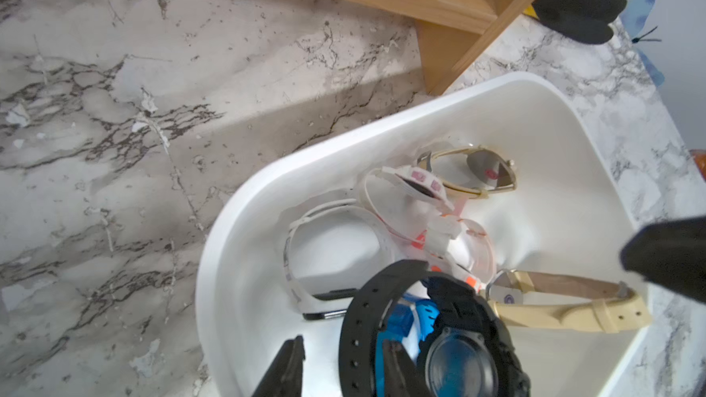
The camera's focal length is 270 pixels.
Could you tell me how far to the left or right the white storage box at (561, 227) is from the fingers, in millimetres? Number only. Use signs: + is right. 171
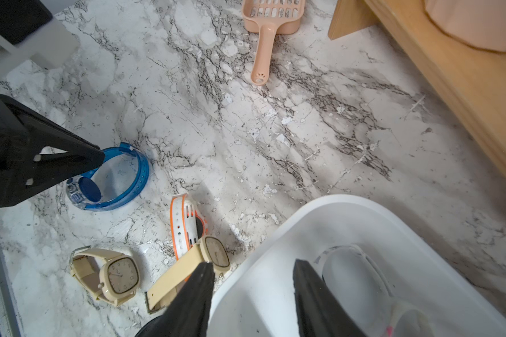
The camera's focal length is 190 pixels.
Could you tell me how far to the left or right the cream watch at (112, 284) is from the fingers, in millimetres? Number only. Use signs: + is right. -119
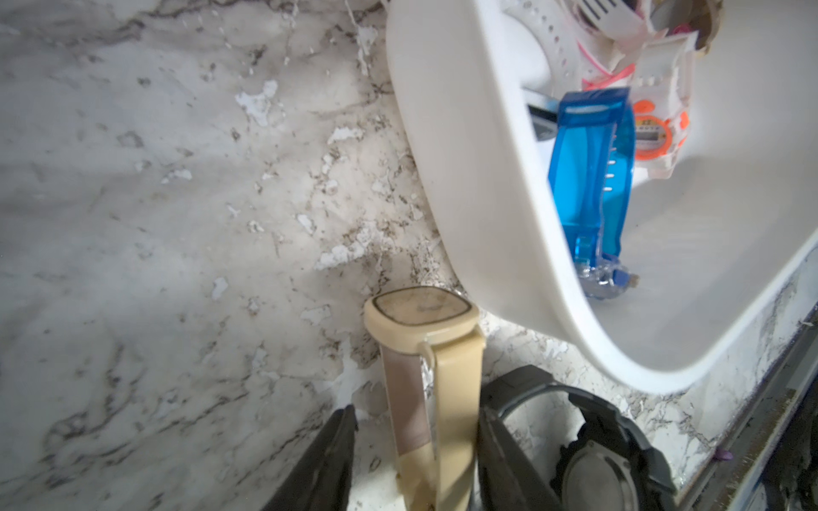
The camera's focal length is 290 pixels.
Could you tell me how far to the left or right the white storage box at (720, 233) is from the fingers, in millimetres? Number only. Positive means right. 158
